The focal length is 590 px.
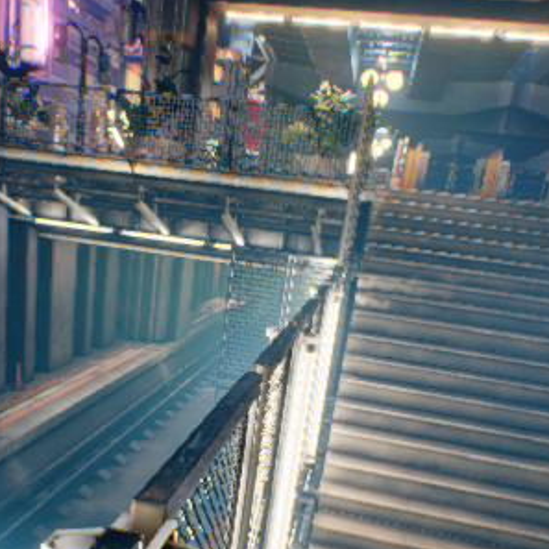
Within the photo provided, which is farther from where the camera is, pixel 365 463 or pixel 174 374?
pixel 174 374

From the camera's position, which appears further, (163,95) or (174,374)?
(174,374)

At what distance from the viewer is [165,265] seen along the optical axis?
2322cm

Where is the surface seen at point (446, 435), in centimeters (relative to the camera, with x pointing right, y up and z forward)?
(215, -207, 733)

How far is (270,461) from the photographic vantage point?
3.65 metres

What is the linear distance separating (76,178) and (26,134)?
1511 millimetres

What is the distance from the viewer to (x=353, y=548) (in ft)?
20.3

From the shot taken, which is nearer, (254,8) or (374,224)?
(374,224)

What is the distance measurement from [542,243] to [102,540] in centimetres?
1059

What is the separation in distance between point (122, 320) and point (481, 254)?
18.2 meters

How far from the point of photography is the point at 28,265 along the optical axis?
16029 millimetres

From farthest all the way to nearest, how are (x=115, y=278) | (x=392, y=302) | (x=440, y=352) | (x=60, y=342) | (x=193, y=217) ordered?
1. (x=115, y=278)
2. (x=60, y=342)
3. (x=193, y=217)
4. (x=392, y=302)
5. (x=440, y=352)

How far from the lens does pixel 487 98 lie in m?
41.4

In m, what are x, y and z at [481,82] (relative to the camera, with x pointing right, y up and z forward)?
(13.54, 12.10, 43.03)

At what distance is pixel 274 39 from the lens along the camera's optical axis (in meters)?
37.9

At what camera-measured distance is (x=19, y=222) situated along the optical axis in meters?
16.0

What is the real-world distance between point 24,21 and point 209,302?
17.8 m

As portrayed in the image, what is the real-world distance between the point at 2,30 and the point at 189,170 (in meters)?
26.1

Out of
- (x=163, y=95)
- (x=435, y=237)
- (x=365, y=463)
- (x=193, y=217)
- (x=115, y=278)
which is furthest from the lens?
(x=115, y=278)

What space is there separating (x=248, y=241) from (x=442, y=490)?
28.8 ft

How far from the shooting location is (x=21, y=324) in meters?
16.2

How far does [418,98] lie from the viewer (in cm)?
4179

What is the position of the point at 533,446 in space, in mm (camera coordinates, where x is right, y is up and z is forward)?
(3165, -2160, 7173)
